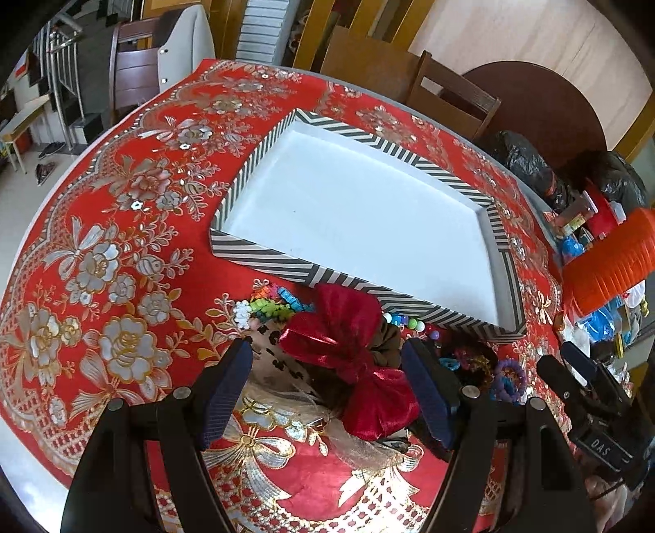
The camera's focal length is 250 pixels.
Determine whether the red satin bow located at (352,361) is positioned farther from the camera than the red floral tablecloth located at (123,230).
Nope
Determine whether the brown scrunchie located at (387,342) is positioned farther from the camera than pixel (369,451).
Yep
Determine whether pixel (498,156) is positioned farther from the camera than the striped tray located at (262,263).
Yep
Determine whether pixel (379,202) is positioned farther from the camera than pixel (115,286).
Yep
